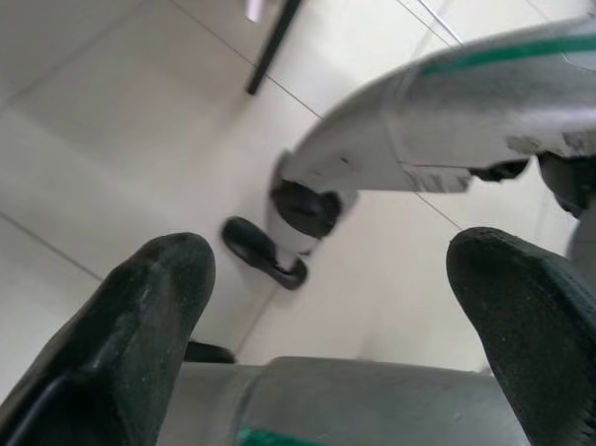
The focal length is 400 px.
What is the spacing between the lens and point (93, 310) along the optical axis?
2.52 inches

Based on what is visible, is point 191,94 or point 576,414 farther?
point 191,94

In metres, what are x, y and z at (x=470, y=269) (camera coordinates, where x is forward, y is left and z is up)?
(0.094, -0.041, -0.011)

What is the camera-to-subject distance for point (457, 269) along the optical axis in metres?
0.10

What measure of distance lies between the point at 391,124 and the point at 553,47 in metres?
0.10

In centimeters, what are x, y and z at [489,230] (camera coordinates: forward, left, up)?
(9.4, -4.5, -0.2)

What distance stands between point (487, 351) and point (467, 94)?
18.3cm

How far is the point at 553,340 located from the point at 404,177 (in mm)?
239

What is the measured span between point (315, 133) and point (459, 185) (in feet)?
0.42

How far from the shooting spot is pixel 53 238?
0.63m

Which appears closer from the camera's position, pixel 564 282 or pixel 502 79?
pixel 564 282

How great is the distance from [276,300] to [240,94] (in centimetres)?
43.5

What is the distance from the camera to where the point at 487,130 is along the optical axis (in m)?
0.23

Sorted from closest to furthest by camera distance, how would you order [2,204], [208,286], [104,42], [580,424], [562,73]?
[580,424] → [208,286] → [562,73] → [2,204] → [104,42]

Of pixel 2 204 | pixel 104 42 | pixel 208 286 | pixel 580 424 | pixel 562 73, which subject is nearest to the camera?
pixel 580 424

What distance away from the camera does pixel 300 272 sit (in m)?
0.71

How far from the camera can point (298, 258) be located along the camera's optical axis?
0.70 metres

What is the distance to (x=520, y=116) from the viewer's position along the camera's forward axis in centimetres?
21.8

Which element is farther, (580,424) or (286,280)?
(286,280)

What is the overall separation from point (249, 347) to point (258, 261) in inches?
5.79

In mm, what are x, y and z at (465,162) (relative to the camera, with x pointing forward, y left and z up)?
(259, -109, 39)

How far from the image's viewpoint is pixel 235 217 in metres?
0.73

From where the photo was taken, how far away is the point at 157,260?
77mm
